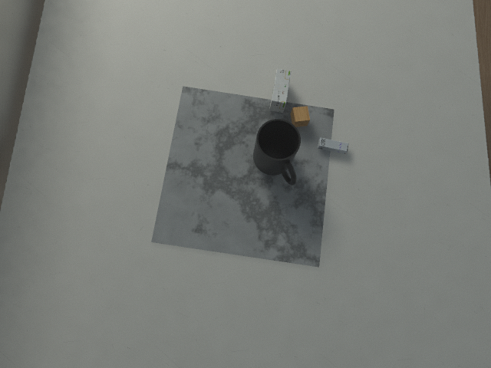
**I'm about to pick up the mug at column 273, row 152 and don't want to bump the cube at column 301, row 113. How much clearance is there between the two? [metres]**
0.034

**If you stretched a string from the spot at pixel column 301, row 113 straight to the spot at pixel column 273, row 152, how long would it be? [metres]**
0.090

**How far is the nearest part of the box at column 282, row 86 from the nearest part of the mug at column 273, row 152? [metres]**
0.055

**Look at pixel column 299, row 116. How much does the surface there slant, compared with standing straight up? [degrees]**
90

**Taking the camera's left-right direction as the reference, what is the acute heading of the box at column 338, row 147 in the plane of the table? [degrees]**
11

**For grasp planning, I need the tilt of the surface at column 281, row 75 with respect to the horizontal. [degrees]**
1

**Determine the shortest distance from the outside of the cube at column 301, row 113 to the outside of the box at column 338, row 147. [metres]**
0.036

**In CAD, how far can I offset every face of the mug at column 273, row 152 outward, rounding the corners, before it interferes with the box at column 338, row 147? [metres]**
0.051

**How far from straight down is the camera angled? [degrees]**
15

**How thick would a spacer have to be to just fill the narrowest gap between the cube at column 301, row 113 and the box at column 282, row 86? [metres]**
0.014

